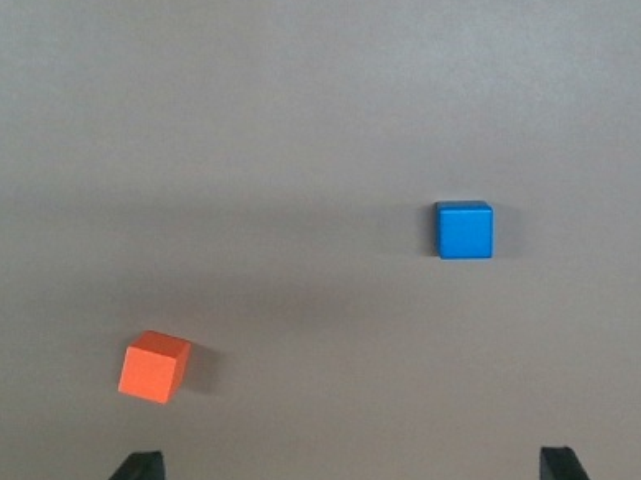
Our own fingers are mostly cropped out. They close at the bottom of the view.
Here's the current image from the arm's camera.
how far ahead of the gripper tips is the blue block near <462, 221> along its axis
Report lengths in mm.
Roughly 436 mm.
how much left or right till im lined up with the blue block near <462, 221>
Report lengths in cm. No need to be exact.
Right: 8 cm.
